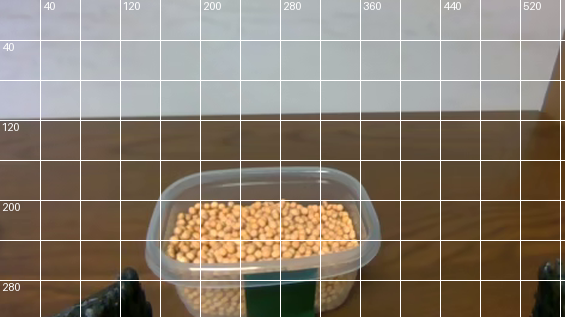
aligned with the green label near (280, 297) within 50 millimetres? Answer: No
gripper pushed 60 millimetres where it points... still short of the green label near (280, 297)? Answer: Yes
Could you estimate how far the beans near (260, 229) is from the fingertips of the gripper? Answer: Approximately 194 millimetres
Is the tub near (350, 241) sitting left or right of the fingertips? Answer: Right
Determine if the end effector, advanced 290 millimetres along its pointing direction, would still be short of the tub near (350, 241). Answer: No
